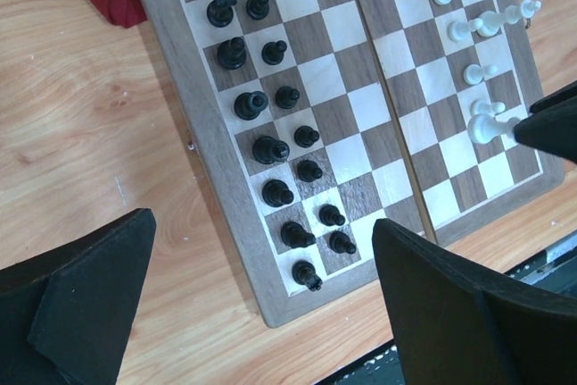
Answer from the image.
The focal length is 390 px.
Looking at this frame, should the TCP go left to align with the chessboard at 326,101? Nope
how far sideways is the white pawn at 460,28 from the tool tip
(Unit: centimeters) 15 centimetres to the right
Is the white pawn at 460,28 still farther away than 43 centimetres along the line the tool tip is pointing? Nope
